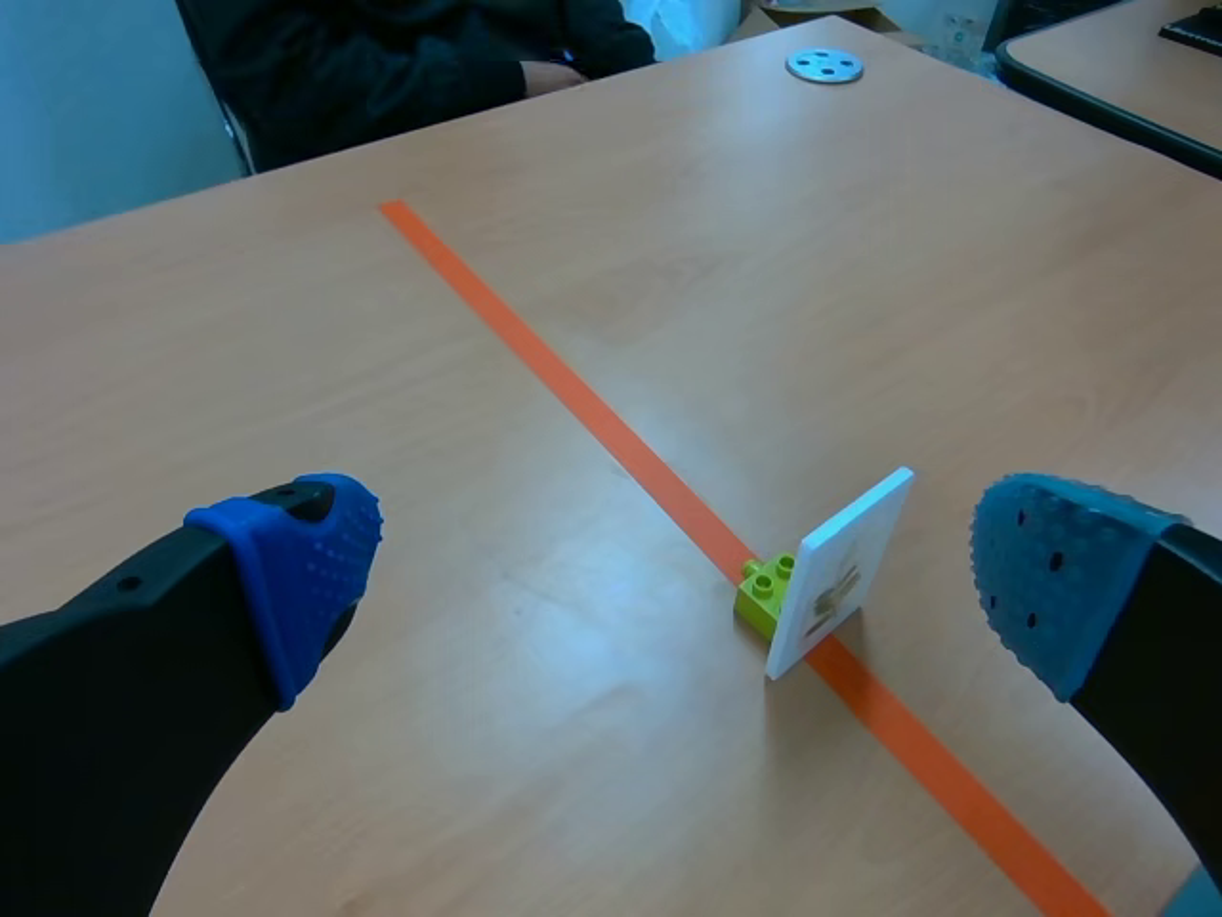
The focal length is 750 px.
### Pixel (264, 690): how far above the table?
21.8 centimetres

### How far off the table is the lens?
30.6 centimetres

